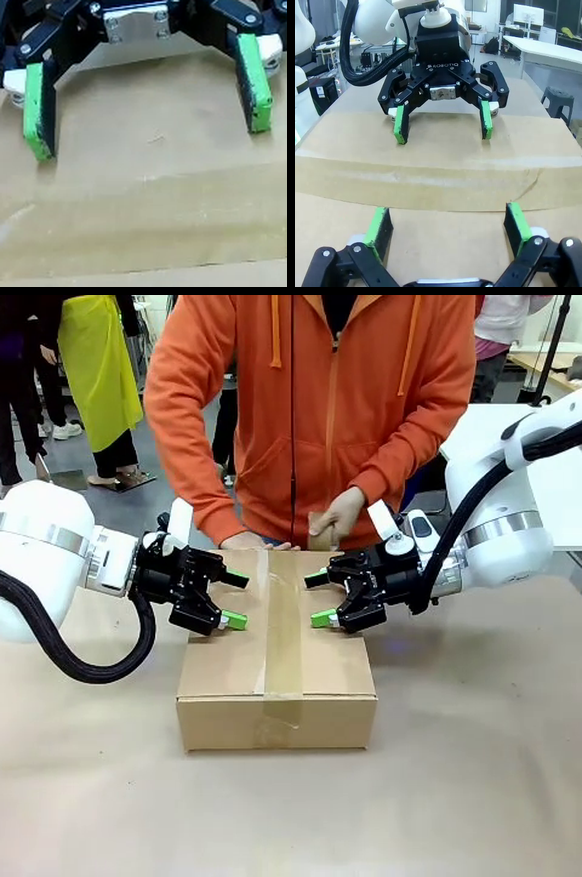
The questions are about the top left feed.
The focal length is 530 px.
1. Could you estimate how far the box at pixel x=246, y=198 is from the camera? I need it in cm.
19.6 centimeters
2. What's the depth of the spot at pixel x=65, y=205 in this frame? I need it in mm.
211 millimeters
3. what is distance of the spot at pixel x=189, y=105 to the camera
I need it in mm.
246 millimeters
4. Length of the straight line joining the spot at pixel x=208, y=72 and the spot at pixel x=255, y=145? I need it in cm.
5.9 centimeters
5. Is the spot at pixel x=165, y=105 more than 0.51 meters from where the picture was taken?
No
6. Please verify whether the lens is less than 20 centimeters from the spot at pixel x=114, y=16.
No
